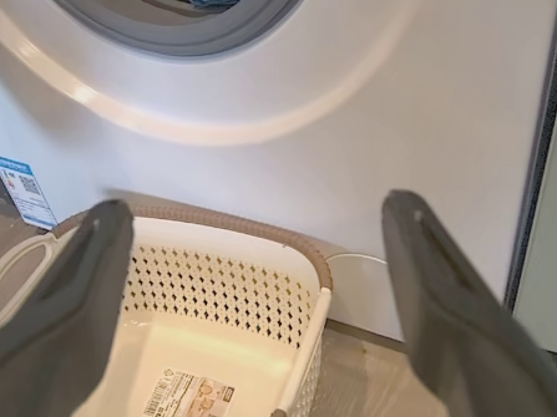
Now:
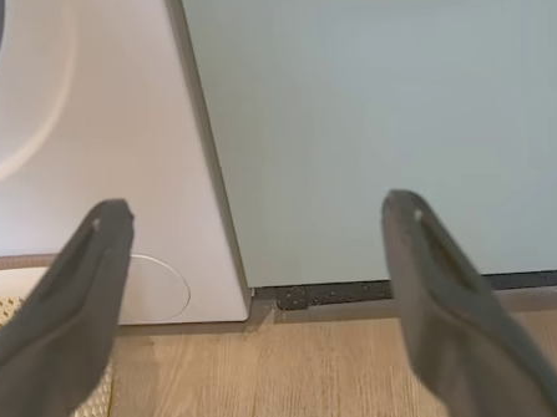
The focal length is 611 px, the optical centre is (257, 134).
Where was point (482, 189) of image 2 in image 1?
out of view
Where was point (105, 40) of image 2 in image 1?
[453, 12]
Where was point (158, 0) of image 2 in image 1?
out of view
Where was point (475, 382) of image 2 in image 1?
on the gripper
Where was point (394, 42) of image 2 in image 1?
out of view
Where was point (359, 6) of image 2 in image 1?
out of view
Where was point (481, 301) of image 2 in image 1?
on the gripper
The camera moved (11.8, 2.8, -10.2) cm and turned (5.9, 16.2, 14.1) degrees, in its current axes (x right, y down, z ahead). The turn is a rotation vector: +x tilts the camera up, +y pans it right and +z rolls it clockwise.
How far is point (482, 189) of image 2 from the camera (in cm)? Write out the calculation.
Match in image 1: out of view, so can't triangulate
Estimated depth ≈ 56.0 cm
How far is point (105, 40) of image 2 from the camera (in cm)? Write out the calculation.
Match in image 1: (453, 12)
Lens distortion: small
With the camera's turn undone = (453, 12) rotated by (-5.9, -16.2, -14.1) degrees = (248, 59)
Parallax in x = 248 − 105 = 143 px
Pixels from centre = 248 − 257 = -9 px
Depth = (focal length × move right − pixels from centre × move ahead) / parallax = (611 × 11.8 − (-9) × (-10.2)) / 143 = (7209.8 − 91.8) / 143 = 7118 / 143 = 49.8 cm
